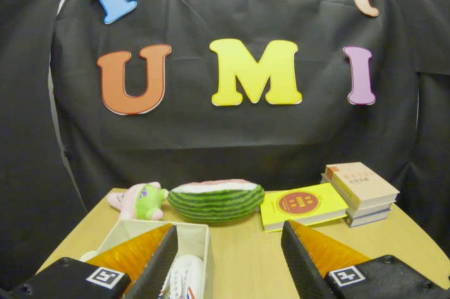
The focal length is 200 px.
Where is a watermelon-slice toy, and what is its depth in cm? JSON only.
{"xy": [216, 200], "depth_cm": 52.3}
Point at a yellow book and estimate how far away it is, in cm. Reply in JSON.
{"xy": [301, 205], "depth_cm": 58.0}
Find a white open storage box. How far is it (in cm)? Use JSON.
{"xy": [200, 235], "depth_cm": 33.9}
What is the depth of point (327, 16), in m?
0.647
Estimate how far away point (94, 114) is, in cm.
71.8
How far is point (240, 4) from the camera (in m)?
0.637
